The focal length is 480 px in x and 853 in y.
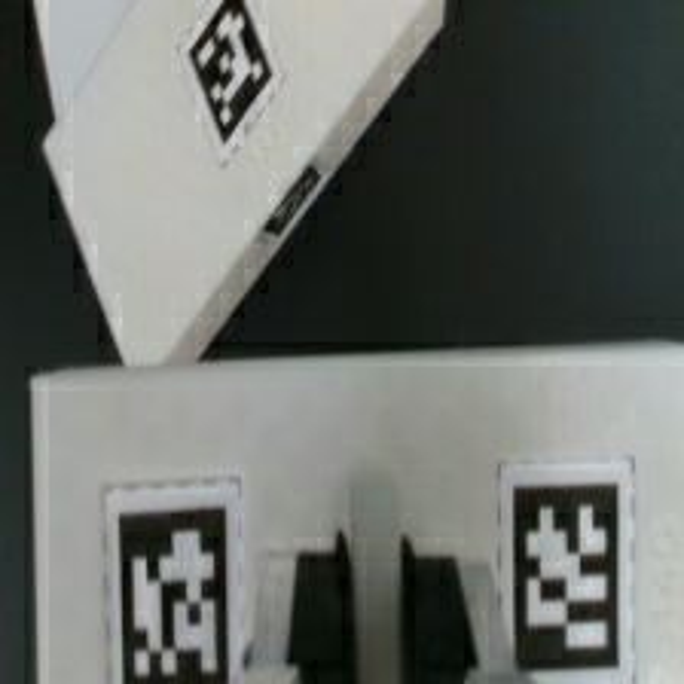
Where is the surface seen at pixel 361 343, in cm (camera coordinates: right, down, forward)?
(0.5, 0.1, 17.5)

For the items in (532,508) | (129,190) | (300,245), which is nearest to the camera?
(532,508)

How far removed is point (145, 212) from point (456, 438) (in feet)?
0.386

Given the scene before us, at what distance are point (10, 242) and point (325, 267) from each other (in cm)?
13.2

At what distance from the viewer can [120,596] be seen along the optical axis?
0.266 ft

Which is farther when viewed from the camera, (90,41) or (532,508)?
(90,41)

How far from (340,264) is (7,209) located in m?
0.139

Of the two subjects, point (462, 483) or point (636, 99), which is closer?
point (462, 483)

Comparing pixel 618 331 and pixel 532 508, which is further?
pixel 618 331

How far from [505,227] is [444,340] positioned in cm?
3.0

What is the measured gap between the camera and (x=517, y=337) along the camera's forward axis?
0.546 feet

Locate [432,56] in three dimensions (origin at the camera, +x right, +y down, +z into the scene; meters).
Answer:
(0.030, -0.055, 0.168)

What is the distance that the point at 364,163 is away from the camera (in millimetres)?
173

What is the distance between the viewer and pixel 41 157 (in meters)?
0.195

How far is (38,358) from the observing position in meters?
0.198

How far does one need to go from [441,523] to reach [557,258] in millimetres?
105

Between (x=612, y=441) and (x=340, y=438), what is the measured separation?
44mm

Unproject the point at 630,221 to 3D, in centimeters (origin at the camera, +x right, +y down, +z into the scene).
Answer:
(9.3, -2.1, 15.9)

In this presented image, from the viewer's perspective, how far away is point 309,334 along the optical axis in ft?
0.586

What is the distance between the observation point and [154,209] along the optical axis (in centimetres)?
15.6

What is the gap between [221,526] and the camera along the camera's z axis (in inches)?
3.17

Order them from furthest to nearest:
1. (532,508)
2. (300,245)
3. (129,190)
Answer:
(300,245) → (129,190) → (532,508)

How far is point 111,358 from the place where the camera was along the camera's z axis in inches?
7.59
